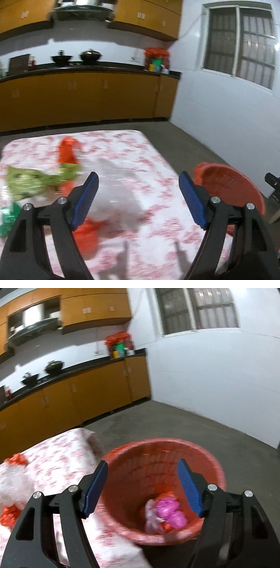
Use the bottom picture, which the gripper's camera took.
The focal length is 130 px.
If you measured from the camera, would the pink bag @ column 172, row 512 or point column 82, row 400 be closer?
the pink bag @ column 172, row 512
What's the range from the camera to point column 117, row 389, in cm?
I'd estimate 180.9 cm.
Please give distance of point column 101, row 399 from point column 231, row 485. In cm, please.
It comes to 174.0 cm.
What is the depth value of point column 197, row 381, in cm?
130.8 cm, roughly.
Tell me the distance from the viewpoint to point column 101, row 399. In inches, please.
It's roughly 68.4 in from the lens.
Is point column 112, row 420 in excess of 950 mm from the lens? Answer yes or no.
Yes
